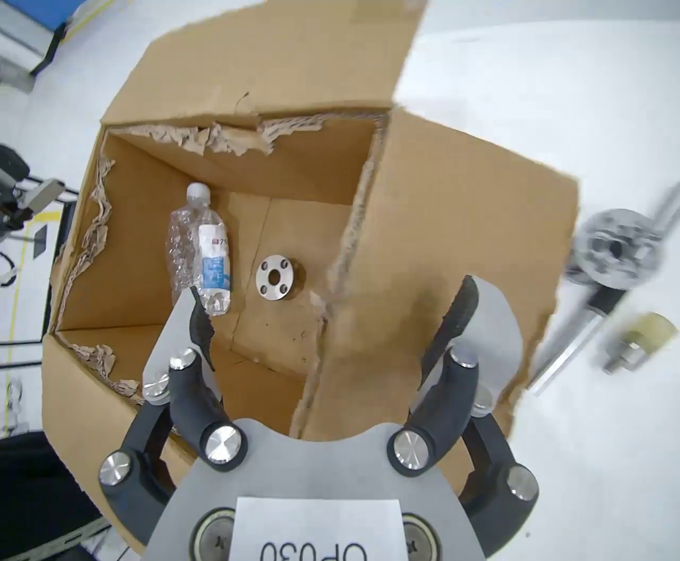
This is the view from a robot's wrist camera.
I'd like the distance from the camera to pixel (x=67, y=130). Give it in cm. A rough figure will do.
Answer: 212 cm.
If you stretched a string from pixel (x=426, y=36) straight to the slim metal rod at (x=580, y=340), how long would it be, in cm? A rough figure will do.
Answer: 37 cm.
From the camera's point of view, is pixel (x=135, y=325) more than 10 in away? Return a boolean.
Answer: True
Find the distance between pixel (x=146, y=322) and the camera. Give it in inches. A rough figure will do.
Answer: 14 in.
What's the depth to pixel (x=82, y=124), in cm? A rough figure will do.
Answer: 202 cm.
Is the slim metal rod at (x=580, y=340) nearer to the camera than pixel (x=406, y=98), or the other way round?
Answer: The slim metal rod at (x=580, y=340).
